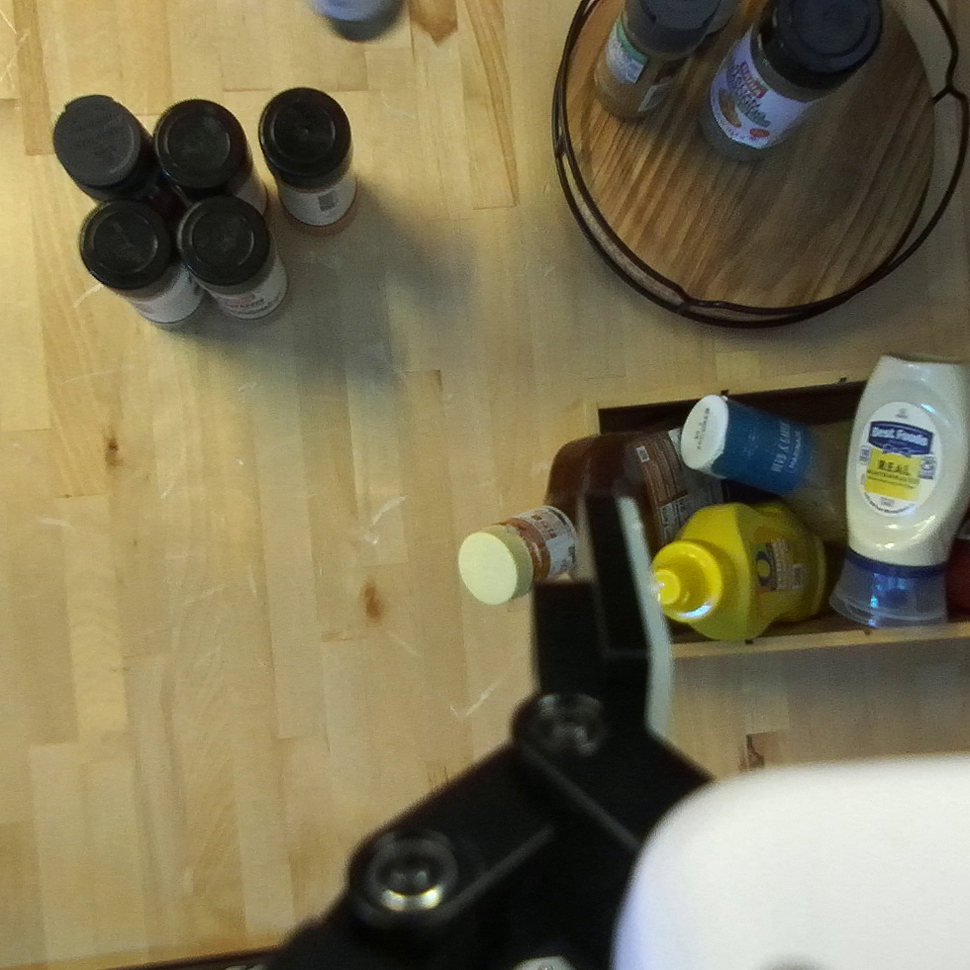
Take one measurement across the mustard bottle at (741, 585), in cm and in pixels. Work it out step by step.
Physical size ≈ 7.1 cm
Edges: (723, 504), (754, 637)
Apparent size = √((754 - 723)² + (637 - 504)²) = 137 px
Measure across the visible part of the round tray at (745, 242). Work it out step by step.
Physical size ≈ 25.3 cm
Edges: (556, 163), (963, 163)
Apparent size = 963 - 556 = 407 px
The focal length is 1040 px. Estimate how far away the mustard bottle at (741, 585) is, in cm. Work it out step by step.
Distance from the camera = focal length · physical size / apparent size = 1040 · 7.1 / 137 = 53.9 cm
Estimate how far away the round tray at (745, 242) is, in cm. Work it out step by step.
Distance from the camera = focal length · physical size / apparent size = 1040 · 25.3 / 407 = 64.6 cm
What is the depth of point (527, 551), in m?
0.461
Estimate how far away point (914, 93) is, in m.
0.627
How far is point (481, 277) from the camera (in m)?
0.625
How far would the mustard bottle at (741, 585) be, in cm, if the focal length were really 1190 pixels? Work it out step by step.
Distance from the camera = focal length · physical size / apparent size = 1190 · 7.1 / 137 = 61.7 cm
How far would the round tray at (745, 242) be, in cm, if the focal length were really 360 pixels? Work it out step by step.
Distance from the camera = focal length · physical size / apparent size = 360 · 25.3 / 407 = 22.4 cm
